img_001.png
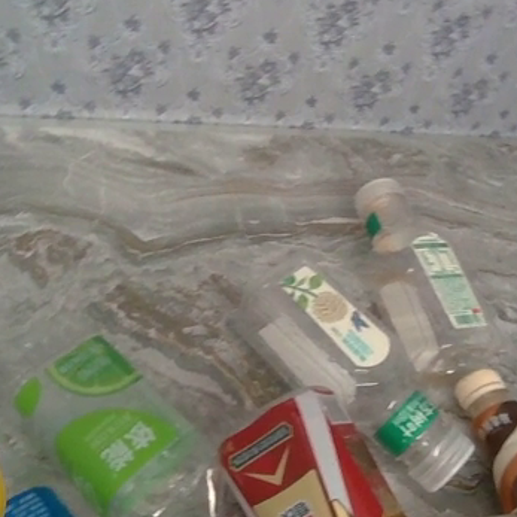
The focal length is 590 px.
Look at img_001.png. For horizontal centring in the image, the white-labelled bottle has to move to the left.
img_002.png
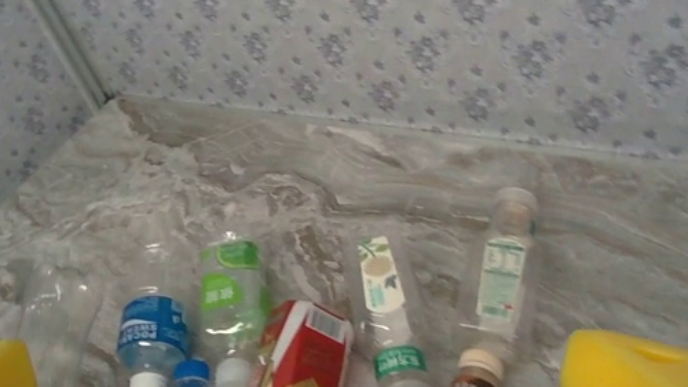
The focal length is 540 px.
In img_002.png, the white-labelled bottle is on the right.
